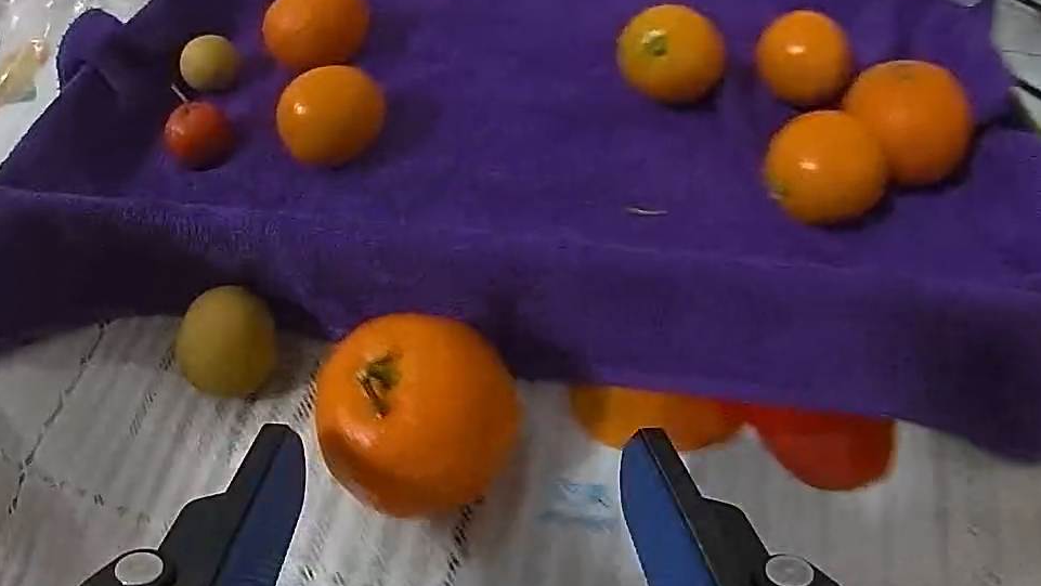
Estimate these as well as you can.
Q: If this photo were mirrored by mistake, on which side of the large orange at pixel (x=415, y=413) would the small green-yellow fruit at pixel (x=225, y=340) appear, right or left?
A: Right.
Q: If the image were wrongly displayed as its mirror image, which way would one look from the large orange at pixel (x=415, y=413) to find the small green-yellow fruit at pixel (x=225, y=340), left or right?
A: Right.
